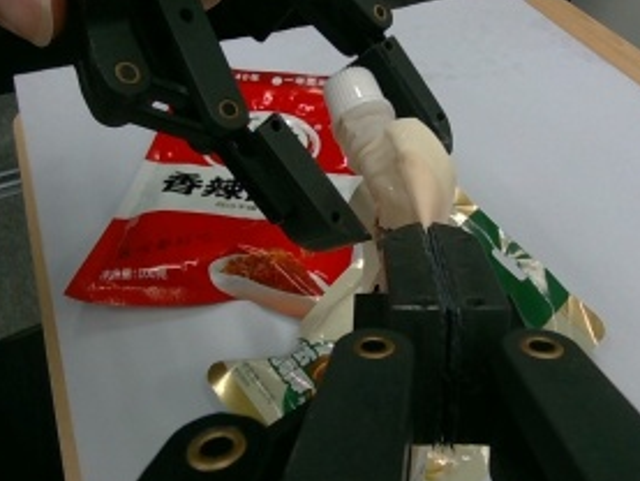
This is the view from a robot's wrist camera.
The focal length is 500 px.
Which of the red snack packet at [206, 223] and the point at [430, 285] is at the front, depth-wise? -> the point at [430, 285]
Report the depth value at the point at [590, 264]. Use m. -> roughly 0.31 m
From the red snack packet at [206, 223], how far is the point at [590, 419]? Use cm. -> roughly 28 cm
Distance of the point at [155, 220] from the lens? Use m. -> roughly 0.32 m
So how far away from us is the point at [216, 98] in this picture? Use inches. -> roughly 5 in
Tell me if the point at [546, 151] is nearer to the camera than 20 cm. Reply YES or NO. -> NO
